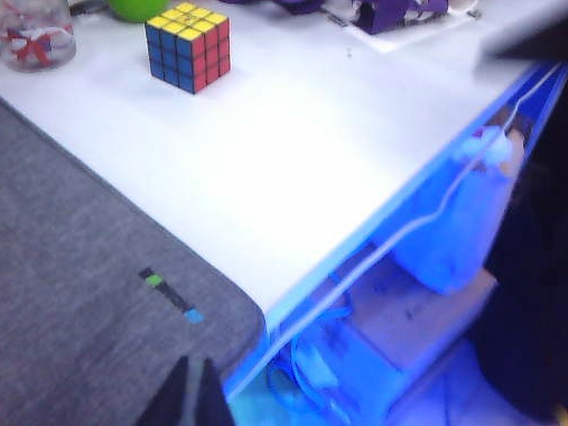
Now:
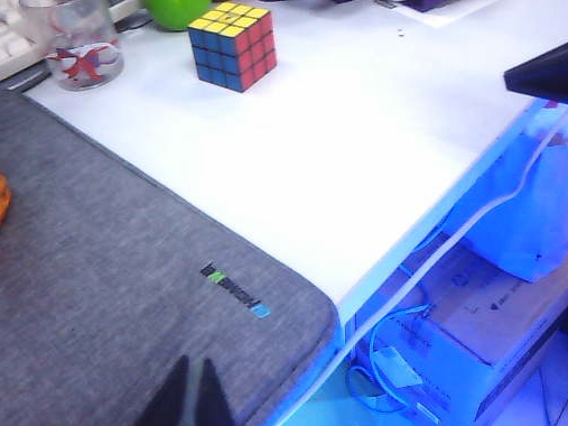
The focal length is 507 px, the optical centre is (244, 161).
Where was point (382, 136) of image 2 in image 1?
[323, 153]
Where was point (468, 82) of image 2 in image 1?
[405, 109]
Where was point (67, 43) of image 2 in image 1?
[19, 23]
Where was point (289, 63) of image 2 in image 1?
[243, 71]
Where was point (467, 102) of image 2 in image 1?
[402, 128]
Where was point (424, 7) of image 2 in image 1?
[373, 30]
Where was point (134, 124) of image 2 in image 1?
[83, 116]
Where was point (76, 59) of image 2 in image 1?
[27, 42]
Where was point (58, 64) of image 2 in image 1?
[7, 43]
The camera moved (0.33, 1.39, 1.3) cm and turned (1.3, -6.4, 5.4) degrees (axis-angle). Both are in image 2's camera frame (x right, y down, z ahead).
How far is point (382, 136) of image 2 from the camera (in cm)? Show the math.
Match in image 1: (323, 153)
Lens distortion: small
With the camera's turn undone = (323, 153) rotated by (-1.3, 6.4, -5.4) degrees = (382, 154)
Shift in y = 154 - 136 = 18 px
Pixels from centre = 154 - 161 = -7 px
Depth = (focal length · move down - pixels from centre · move ahead) / shift = (507 · 1.39 - (-7) · 1.3) / 18 = (704.73 - (-9.1)) / 18 = 713.83 / 18 = 39.7 cm
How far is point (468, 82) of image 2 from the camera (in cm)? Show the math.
Match in image 1: (405, 109)
Lens distortion: small
With the camera's turn undone = (405, 109) rotated by (-1.3, 6.4, -5.4) degrees = (464, 100)
Shift in y = 100 - 82 = 18 px
Pixels from centre = 100 - 161 = -61 px
Depth = (focal length · move down - pixels from centre · move ahead) / shift = (507 · 1.39 - (-61) · 1.3) / 18 = (704.73 - (-79.3)) / 18 = 784.03 / 18 = 43.6 cm
